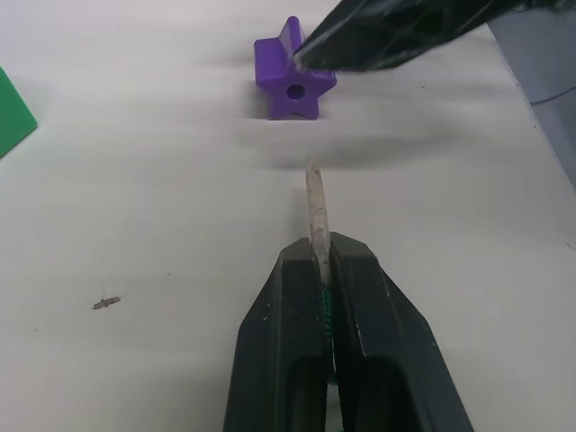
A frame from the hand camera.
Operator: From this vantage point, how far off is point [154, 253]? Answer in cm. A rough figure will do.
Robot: 11 cm from the camera.
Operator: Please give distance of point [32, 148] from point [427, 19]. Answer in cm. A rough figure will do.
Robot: 15 cm or so.
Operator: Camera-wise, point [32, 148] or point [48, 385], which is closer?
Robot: Point [48, 385] is in front.
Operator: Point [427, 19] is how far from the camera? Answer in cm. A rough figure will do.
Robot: Roughly 10 cm.
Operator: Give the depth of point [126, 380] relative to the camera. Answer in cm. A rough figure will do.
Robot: Roughly 9 cm.
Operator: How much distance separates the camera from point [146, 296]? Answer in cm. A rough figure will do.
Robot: Somewhere near 10 cm.
